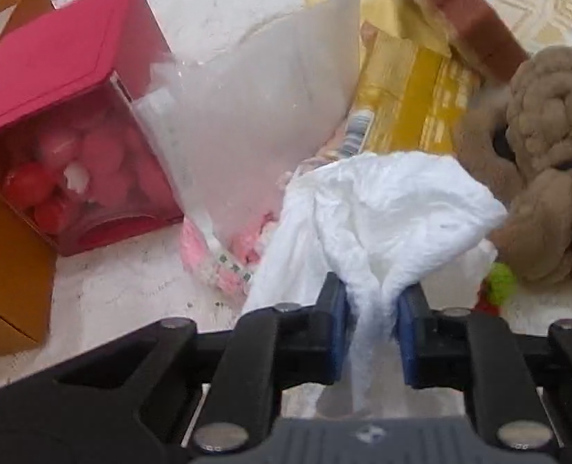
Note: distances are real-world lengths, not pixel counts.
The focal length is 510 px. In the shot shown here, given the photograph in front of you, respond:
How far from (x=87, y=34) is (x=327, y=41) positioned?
0.462ft

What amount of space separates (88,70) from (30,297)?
155 mm

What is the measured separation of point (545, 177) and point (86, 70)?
23.1cm

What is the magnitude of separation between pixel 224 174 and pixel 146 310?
3.93 inches

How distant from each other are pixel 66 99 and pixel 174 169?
0.069m

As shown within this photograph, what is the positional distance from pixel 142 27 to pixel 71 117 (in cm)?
7.9

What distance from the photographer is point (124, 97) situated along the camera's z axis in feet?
0.846

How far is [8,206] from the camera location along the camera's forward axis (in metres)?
0.306

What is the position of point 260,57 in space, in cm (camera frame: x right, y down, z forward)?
(-1.5, -9.0, 26.2)

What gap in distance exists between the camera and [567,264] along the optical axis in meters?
0.214

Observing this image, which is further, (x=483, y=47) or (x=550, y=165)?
(x=483, y=47)

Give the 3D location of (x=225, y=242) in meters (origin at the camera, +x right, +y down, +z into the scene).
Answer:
(-0.031, 0.005, 0.261)

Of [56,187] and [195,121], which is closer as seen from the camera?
[195,121]

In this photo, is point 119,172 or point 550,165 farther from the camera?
point 119,172

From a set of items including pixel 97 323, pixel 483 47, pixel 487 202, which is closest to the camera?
pixel 487 202

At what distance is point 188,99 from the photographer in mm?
243

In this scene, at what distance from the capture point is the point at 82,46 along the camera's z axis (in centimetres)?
26.5

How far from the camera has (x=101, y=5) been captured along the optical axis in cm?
29.1

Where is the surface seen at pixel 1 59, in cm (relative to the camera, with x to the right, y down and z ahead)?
(-19.8, -10.7, 30.0)

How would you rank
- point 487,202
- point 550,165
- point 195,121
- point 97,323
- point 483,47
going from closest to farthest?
point 487,202
point 550,165
point 195,121
point 483,47
point 97,323

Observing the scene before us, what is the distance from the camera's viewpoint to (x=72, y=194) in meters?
0.309

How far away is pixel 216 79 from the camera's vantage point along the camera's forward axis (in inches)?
9.90

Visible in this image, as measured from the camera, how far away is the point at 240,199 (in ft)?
0.887
